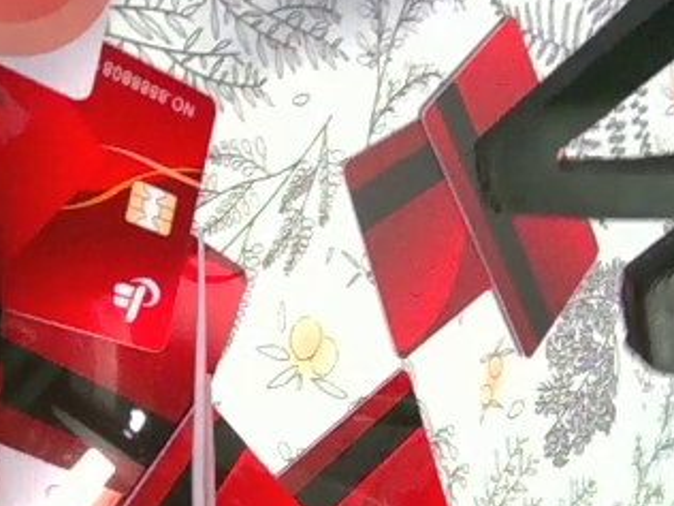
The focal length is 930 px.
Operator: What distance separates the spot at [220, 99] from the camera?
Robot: 197 mm
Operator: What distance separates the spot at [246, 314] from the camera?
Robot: 202 mm
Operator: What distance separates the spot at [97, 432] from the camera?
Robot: 170 mm
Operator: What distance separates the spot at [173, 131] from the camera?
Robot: 184 mm
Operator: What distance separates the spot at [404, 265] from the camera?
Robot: 242 mm
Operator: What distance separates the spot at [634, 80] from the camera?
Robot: 172 mm
